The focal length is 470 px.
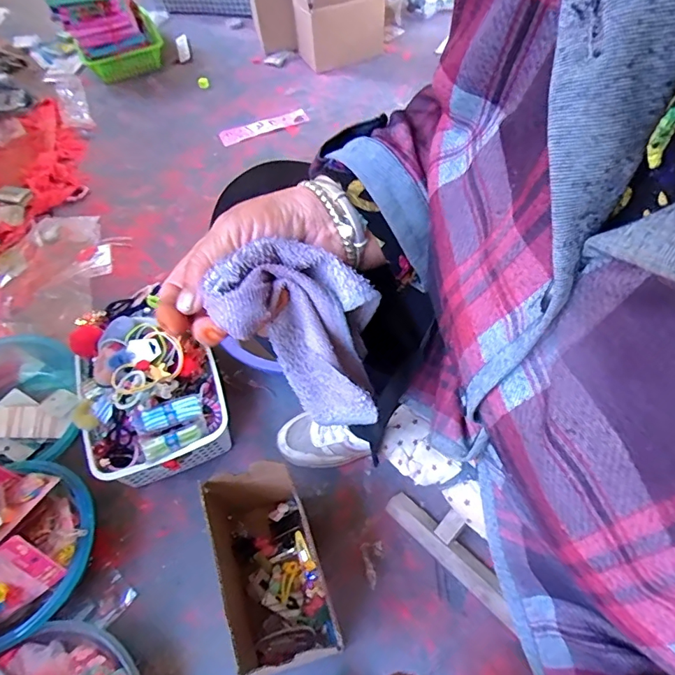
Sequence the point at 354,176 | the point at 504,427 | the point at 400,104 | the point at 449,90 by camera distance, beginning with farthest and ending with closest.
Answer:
the point at 400,104 → the point at 354,176 → the point at 449,90 → the point at 504,427

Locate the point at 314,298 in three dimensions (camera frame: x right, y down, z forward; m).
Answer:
(-0.013, -0.022, 0.264)

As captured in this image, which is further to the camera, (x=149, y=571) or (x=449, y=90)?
(x=149, y=571)

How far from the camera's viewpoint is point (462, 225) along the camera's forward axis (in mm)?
223

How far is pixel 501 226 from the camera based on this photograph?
19.5cm

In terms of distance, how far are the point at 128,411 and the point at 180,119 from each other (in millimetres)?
1002

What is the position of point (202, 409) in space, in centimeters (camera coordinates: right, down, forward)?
(-18.7, 10.1, 65.4)

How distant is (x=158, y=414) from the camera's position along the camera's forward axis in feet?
2.070

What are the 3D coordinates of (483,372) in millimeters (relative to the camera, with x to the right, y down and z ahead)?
(62, 15, 198)

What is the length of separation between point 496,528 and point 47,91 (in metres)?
1.777

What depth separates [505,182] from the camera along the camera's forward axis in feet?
0.656

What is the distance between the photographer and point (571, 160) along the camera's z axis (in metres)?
0.132

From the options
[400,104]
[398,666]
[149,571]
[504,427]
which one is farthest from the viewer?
[400,104]

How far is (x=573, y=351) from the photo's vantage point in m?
0.154

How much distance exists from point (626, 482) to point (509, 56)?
17.5cm

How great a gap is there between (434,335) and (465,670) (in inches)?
17.87

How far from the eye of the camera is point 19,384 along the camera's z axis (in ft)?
2.695

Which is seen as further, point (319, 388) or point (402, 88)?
point (402, 88)

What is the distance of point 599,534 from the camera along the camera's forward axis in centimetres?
15.4

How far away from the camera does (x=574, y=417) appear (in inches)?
6.12

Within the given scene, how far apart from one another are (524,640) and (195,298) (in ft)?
0.961

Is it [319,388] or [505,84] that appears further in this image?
[319,388]

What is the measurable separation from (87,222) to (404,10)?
3.974ft
